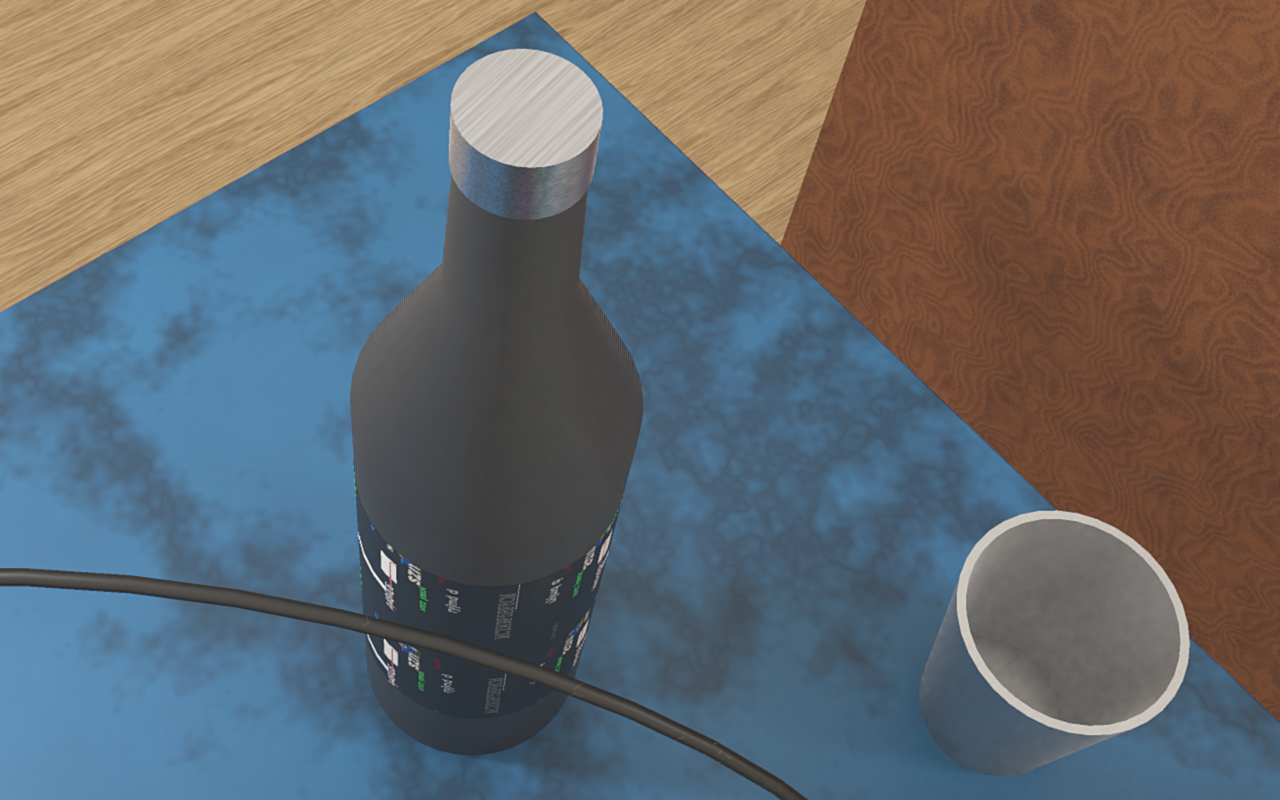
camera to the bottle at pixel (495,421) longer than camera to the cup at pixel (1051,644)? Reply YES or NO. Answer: NO
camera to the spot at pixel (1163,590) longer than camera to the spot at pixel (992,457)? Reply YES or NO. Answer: NO
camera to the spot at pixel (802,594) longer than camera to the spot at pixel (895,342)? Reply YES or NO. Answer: NO
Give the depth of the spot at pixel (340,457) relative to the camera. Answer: The estimated depth of the spot at pixel (340,457) from the camera is 602 mm.
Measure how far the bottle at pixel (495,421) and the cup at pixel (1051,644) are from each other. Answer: A string stretched from the bottle at pixel (495,421) to the cup at pixel (1051,644) would measure 293 mm.
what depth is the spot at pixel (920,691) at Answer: The depth at the spot at pixel (920,691) is 582 mm.
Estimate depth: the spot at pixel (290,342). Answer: The camera is separated from the spot at pixel (290,342) by 624 mm.
